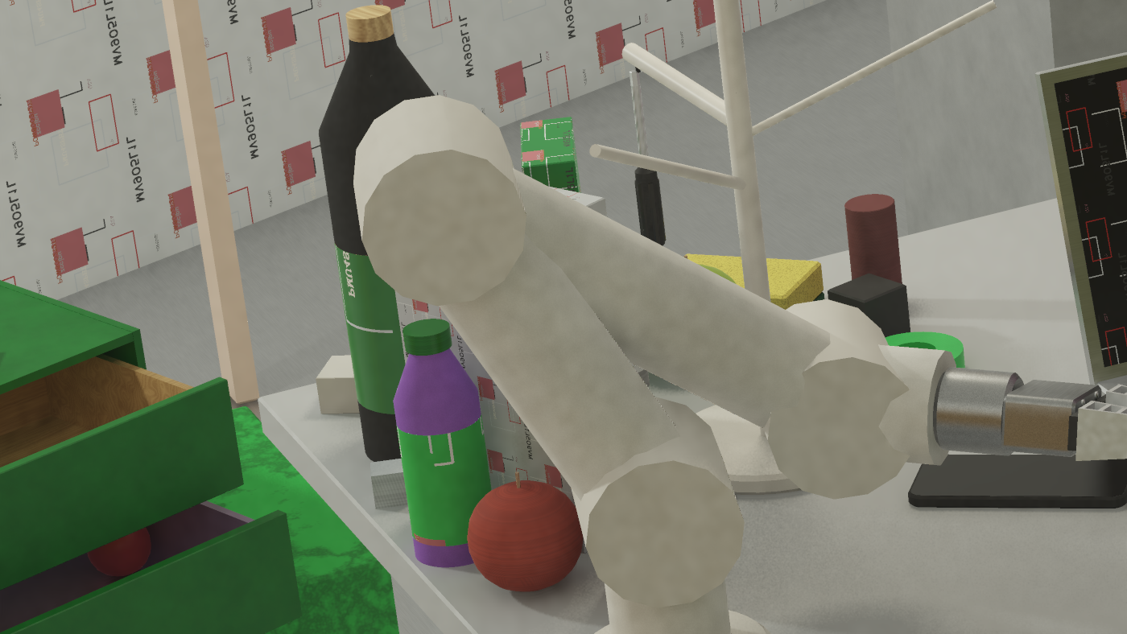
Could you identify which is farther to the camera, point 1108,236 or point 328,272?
point 328,272

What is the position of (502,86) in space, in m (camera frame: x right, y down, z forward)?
(-0.092, -0.348, 6.307)

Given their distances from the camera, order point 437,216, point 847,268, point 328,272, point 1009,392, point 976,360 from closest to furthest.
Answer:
1. point 437,216
2. point 1009,392
3. point 976,360
4. point 847,268
5. point 328,272

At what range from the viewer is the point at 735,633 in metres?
2.46

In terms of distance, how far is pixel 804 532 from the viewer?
266.4 centimetres

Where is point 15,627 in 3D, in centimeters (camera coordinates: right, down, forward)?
(-48.3, 27.5, 368.9)

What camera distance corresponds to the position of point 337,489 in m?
2.83

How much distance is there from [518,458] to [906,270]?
0.49m

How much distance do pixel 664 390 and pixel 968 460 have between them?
0.28m

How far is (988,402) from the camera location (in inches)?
97.10

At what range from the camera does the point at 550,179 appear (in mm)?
2885

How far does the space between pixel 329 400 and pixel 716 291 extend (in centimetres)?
57.4

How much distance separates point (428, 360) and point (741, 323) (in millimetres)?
280

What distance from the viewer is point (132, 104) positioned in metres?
5.86

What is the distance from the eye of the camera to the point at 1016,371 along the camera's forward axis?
9.413 ft

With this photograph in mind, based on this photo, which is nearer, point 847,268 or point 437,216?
point 437,216

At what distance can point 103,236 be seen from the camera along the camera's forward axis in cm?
587.4
